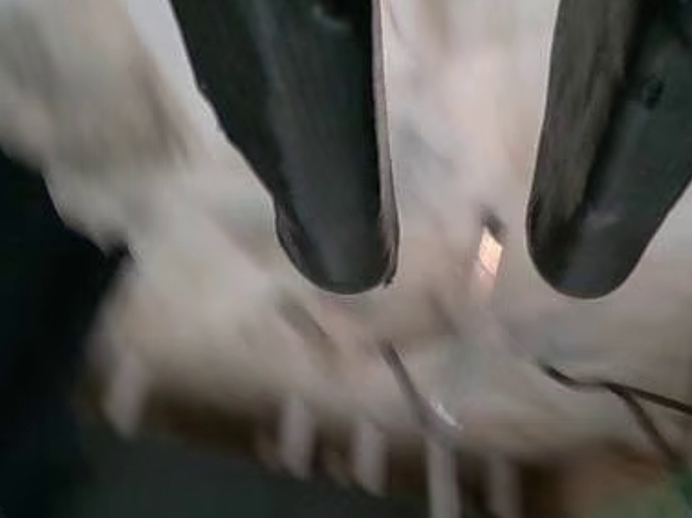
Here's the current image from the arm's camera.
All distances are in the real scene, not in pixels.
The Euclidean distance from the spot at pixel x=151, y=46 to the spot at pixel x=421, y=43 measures 0.36 meters.
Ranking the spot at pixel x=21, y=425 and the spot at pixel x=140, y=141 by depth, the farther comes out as the spot at pixel x=140, y=141.
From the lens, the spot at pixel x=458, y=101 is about 1.02 meters away.
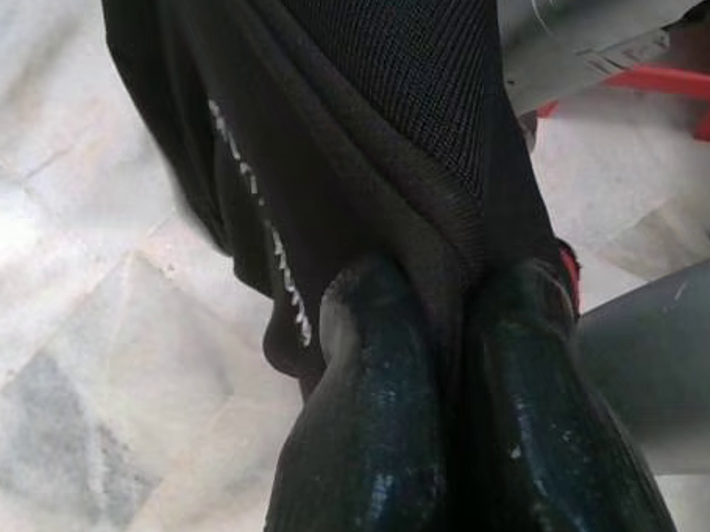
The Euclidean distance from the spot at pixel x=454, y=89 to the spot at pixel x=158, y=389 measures 0.78 meters.
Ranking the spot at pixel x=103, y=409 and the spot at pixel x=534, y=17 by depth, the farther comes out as the spot at pixel x=103, y=409.
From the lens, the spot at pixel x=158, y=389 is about 0.81 meters away.
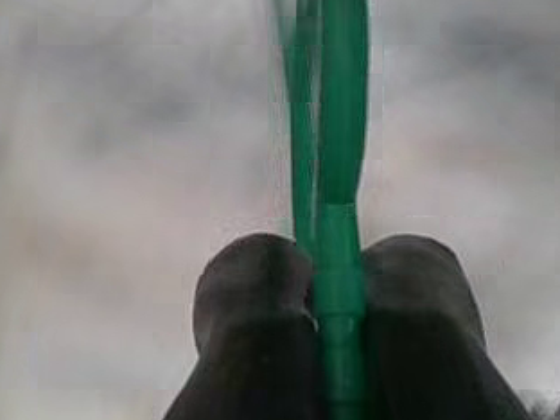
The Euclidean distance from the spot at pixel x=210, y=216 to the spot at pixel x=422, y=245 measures 0.53 meters.
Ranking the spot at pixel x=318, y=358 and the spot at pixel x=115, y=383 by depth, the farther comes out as the spot at pixel x=115, y=383.
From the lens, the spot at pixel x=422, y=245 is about 0.10 meters away.
